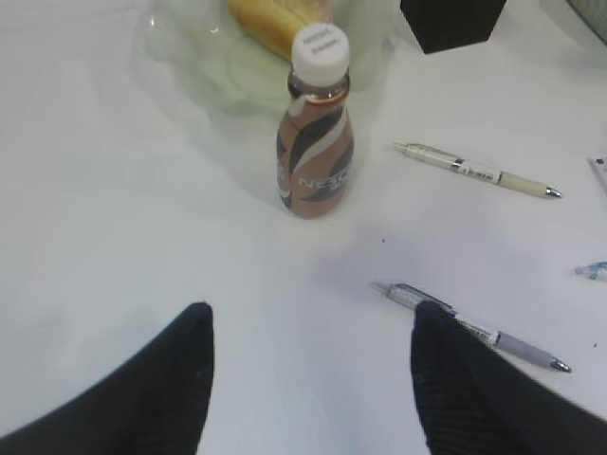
Input: With the camera's leftward direction counted as positive, is the sideways correction the gripper needs to line up with the pen near [493, 336] positive or negative?
(1) negative
(2) positive
Output: 1
Input: Looking from the camera, on which side of the pen near [493, 336] would you fail to find the bread near [270, 21], left or right?
(1) left
(2) right
Output: 2
